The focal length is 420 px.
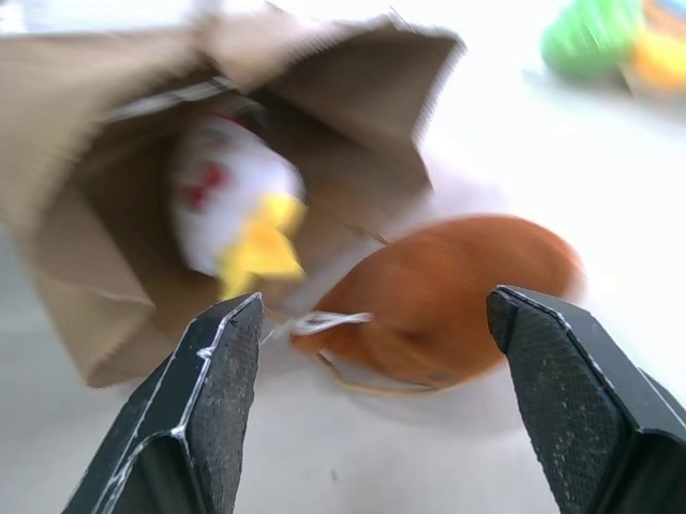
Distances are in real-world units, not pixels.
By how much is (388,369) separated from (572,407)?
0.262 ft

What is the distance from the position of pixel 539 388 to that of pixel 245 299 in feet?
0.20

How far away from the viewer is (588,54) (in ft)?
1.16

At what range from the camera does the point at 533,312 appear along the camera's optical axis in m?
0.08

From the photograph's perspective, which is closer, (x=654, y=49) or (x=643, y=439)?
(x=643, y=439)

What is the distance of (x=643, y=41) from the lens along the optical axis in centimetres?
33.6

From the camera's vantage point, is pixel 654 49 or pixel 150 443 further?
pixel 654 49

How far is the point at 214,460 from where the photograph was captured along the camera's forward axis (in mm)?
65

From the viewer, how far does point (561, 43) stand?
0.36 meters

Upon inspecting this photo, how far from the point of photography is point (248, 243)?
15.6 cm

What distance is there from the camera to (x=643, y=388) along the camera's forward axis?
0.201 ft

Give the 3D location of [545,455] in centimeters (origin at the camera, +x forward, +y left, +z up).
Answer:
(7.7, -3.8, -3.7)

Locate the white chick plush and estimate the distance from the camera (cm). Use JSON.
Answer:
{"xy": [220, 198], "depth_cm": 16.6}

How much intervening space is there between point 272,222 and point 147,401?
0.10 metres

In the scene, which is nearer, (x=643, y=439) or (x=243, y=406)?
(x=643, y=439)

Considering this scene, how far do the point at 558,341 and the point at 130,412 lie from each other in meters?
0.07

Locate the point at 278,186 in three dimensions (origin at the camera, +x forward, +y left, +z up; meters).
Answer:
(0.161, 0.023, 0.027)

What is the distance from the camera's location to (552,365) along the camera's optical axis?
0.245ft
